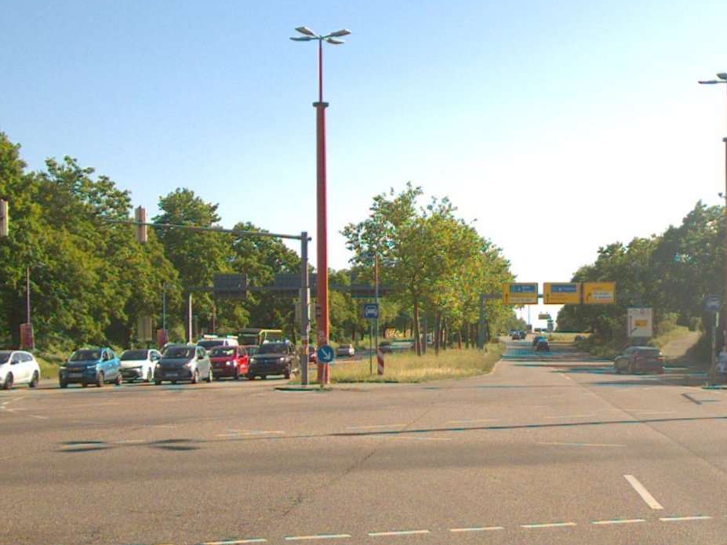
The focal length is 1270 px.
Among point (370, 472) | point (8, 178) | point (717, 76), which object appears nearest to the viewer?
point (370, 472)

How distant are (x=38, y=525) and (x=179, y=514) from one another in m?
1.24

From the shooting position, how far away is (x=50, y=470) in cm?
1604

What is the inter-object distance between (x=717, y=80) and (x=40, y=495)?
4612cm

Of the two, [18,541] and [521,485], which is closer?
[18,541]

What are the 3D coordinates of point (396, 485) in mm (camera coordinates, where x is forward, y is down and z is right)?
(14150, 2268, 361)

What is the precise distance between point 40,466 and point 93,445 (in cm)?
353

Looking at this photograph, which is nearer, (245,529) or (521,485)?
(245,529)

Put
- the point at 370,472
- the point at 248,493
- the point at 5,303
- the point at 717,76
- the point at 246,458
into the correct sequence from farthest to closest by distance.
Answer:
the point at 5,303, the point at 717,76, the point at 246,458, the point at 370,472, the point at 248,493

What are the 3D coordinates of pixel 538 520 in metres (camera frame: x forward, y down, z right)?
(11.29, 2.14, 1.57)

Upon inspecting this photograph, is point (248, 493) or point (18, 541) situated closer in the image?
point (18, 541)

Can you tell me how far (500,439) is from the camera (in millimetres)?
20412

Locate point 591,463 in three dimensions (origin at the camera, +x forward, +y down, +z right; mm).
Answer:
(16402, 2399, 3000)

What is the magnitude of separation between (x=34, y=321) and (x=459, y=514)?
222ft

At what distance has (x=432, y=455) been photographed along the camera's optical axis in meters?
17.6

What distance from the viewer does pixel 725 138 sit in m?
53.9

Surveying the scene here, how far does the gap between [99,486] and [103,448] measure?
4.96 m

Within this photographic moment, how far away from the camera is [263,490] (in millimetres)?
13586

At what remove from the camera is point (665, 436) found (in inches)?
833

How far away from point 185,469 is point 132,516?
4.28 metres

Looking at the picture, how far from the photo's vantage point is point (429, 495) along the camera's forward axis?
13.0 m

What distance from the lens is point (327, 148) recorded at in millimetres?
48829

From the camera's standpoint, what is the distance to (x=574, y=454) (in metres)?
17.7
